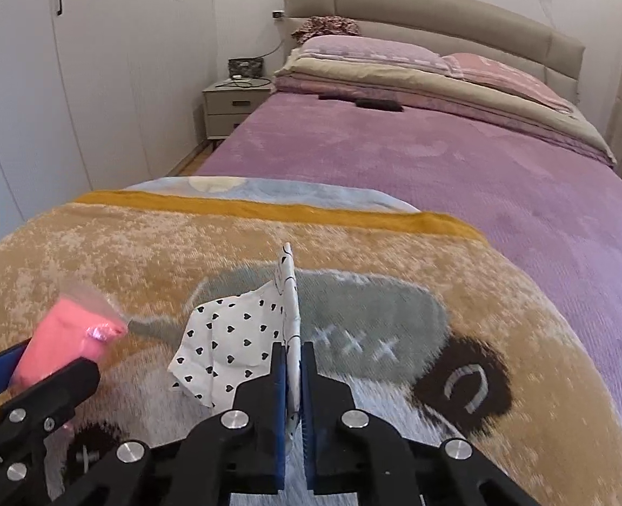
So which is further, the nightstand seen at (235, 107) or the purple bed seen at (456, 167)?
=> The nightstand
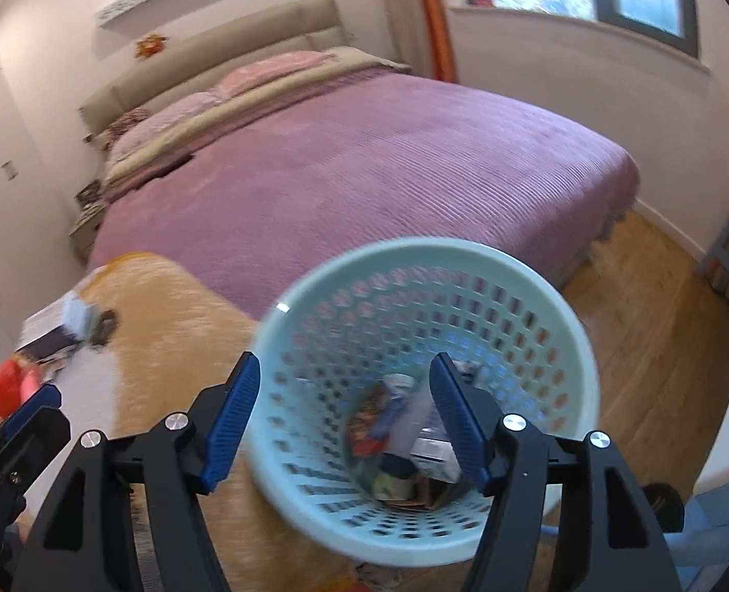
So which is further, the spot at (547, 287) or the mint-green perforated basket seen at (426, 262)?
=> The mint-green perforated basket seen at (426, 262)
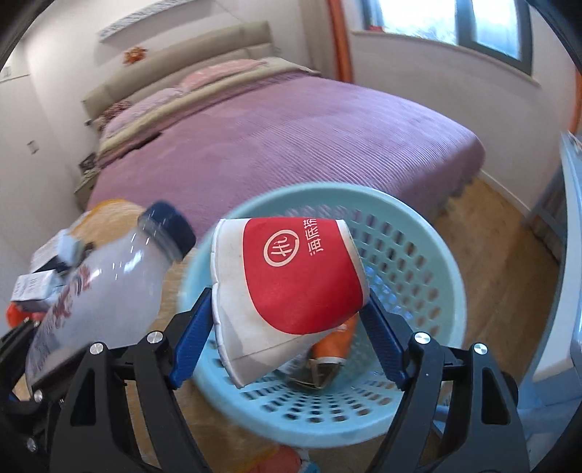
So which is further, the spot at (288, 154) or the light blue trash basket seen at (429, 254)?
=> The spot at (288, 154)
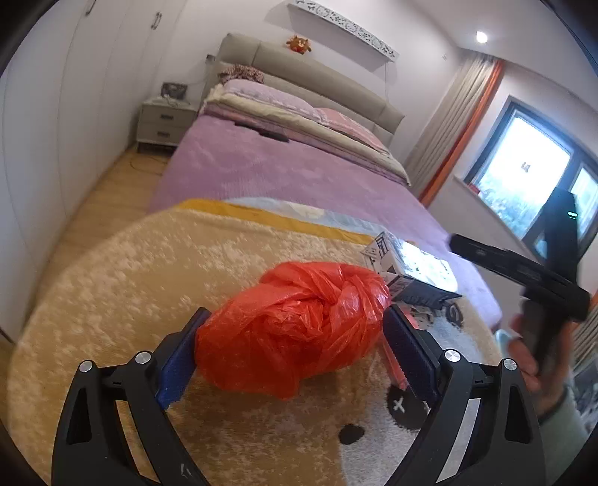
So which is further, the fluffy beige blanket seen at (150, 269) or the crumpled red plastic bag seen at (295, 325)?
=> The fluffy beige blanket
